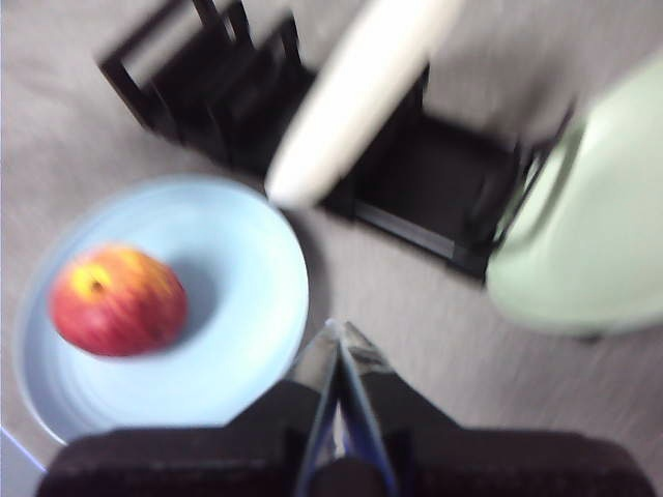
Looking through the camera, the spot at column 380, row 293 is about 32.4 cm away.
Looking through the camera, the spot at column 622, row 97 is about 29.8 cm away.
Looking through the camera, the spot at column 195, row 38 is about 36.3 cm away.
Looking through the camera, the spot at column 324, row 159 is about 22.7 cm away.
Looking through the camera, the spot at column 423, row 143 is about 36.9 cm away.
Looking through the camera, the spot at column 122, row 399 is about 30.4 cm away.
